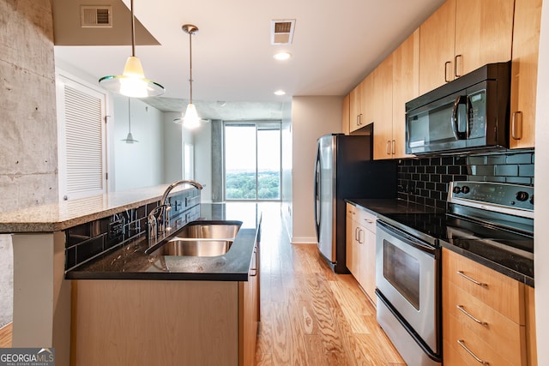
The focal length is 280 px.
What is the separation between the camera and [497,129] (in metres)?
1.34

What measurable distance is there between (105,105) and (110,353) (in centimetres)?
407

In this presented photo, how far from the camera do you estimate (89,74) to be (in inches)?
143

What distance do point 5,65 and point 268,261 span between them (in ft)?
10.3

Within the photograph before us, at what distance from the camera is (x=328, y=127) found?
4.50m

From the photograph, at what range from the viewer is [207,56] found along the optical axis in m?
2.91

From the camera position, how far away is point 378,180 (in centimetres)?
326

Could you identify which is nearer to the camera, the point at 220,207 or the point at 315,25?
the point at 315,25

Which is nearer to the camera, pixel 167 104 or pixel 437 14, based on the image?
pixel 437 14

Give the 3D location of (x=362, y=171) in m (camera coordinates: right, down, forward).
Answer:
(1.01, -0.13, 3.26)

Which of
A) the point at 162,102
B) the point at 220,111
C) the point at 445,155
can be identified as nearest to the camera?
the point at 445,155

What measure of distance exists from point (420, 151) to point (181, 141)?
6365 millimetres

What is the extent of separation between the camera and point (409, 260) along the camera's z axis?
1.74m

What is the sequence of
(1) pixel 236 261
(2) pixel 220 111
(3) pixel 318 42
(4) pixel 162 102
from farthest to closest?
1. (2) pixel 220 111
2. (4) pixel 162 102
3. (3) pixel 318 42
4. (1) pixel 236 261

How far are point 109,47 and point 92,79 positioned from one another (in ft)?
4.18

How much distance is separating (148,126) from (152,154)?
639mm

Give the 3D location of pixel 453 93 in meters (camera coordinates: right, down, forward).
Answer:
(1.02, -0.51, 1.62)

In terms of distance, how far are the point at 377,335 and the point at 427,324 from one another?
693mm

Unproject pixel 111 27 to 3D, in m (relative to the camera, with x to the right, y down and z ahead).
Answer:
(-1.46, -1.39, 2.55)

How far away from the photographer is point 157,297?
39.9 inches

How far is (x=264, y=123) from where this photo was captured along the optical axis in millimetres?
8781

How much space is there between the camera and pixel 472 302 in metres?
1.24

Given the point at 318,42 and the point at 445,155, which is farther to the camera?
the point at 318,42
